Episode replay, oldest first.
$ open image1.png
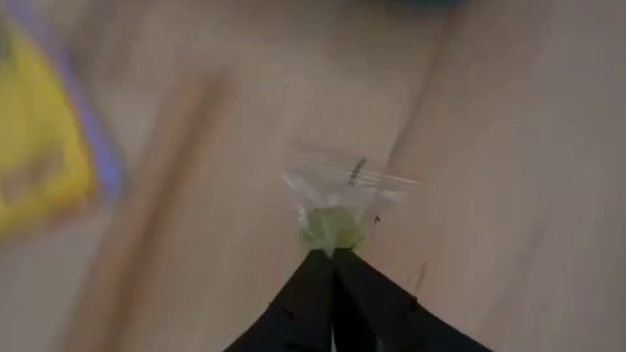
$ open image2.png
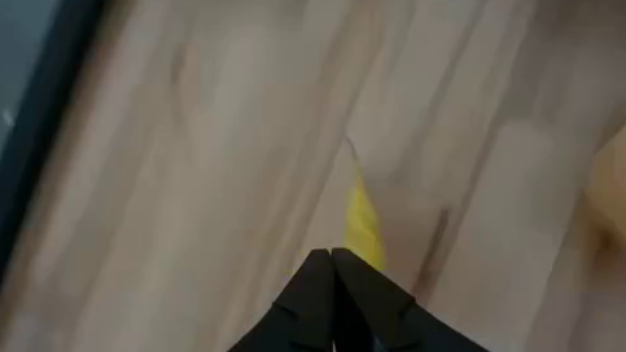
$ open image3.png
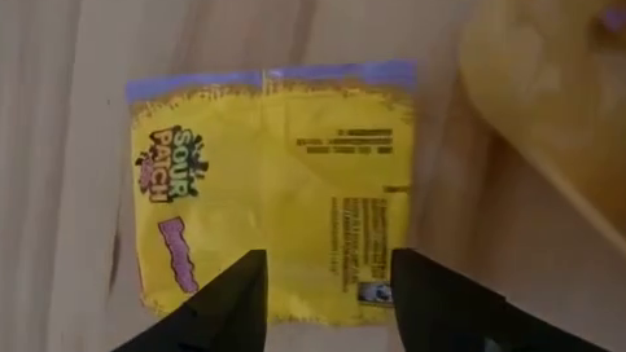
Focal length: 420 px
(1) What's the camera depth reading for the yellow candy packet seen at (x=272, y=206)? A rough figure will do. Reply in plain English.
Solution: It's 11 cm away.
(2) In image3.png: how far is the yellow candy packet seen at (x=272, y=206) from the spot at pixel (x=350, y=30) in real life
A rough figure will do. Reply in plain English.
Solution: About 5 cm, straight-line.
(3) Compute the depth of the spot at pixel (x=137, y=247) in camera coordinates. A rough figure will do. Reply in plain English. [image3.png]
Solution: Around 12 cm.
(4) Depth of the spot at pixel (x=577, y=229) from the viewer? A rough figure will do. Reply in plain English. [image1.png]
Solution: About 19 cm.
